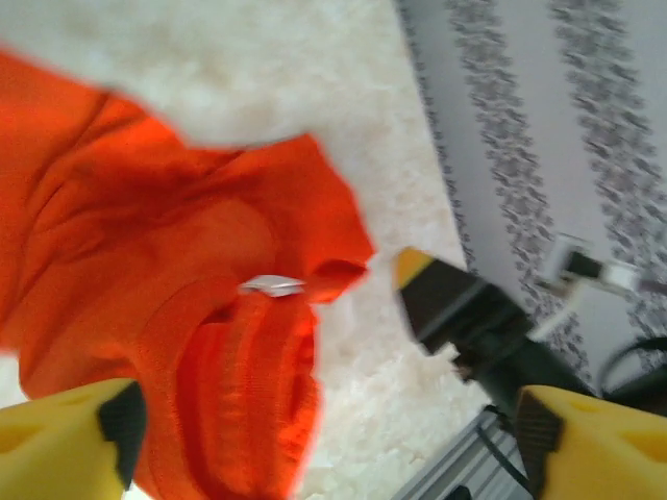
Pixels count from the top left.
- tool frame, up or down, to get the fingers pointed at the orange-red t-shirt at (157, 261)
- down
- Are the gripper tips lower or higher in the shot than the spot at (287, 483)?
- higher
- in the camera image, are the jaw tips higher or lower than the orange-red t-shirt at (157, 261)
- lower
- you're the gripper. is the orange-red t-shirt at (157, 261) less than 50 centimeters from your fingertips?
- yep
